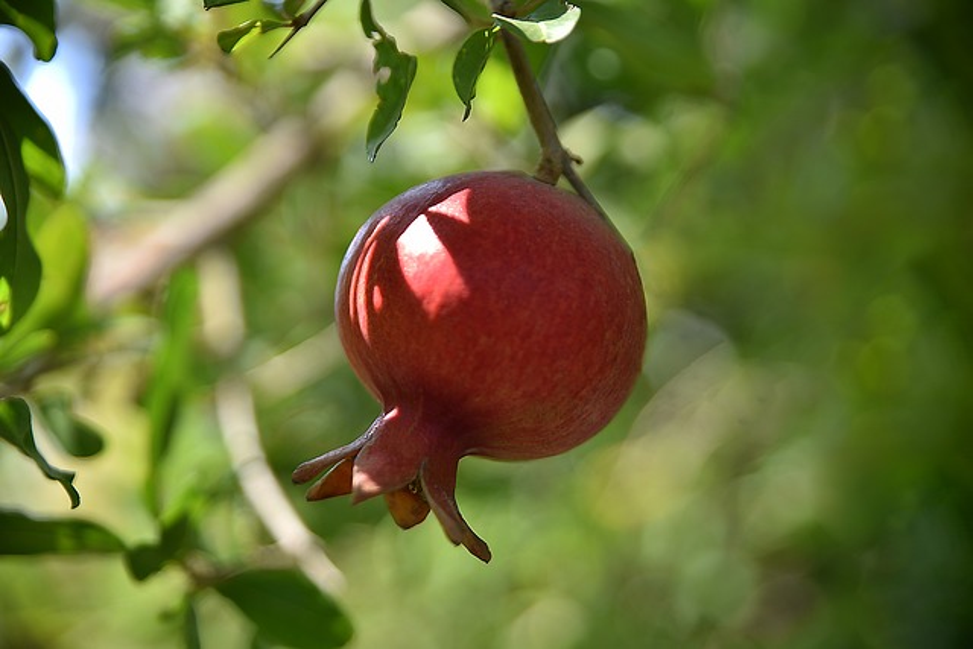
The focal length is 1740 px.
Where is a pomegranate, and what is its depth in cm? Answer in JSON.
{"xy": [479, 339], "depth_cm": 39.8}
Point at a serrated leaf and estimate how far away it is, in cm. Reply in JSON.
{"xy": [472, 64], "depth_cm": 40.8}
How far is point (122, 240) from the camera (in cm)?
80.4
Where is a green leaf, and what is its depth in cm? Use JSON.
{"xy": [171, 373], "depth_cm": 55.1}
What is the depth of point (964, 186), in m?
0.736
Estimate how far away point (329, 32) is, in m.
0.803
